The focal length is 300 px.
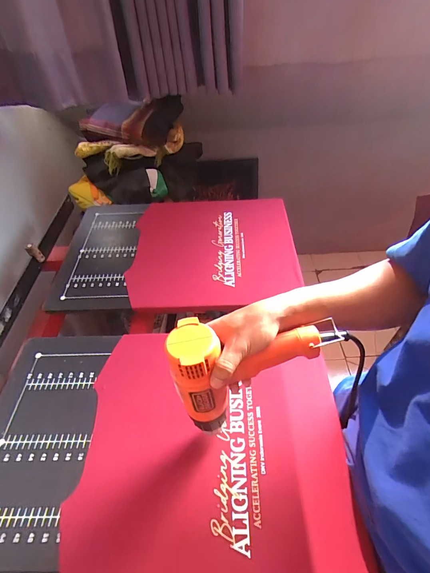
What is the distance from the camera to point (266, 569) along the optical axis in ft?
1.264

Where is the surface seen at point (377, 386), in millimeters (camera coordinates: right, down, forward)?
(194, 120, 360)

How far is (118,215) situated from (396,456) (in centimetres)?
88.3

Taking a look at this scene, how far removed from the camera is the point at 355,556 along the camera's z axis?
38.6cm

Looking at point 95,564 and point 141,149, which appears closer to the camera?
point 95,564

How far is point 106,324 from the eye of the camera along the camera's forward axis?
2.316 ft

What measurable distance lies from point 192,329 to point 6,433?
0.414 m

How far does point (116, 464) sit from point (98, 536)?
0.088 metres

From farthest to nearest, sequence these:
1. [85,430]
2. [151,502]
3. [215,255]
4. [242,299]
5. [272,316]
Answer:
[215,255], [242,299], [85,430], [151,502], [272,316]

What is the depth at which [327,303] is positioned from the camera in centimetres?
38.7

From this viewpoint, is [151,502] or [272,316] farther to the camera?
[151,502]

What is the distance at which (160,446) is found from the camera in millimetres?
485

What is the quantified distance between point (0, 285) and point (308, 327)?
878 mm

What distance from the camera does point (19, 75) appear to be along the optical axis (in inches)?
31.65

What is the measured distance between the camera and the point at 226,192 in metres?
1.795

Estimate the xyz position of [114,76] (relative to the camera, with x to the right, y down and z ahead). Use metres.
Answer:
(-0.318, -0.660, 0.952)

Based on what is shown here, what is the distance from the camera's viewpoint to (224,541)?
40.5 cm

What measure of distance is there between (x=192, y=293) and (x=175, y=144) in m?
0.599

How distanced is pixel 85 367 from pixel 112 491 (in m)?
0.228

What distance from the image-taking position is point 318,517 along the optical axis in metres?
0.416

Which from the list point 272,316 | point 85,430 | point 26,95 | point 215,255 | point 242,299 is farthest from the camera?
point 26,95

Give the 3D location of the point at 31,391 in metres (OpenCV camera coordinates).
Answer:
(-0.339, 0.195, 0.560)

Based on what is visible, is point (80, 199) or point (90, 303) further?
point (80, 199)
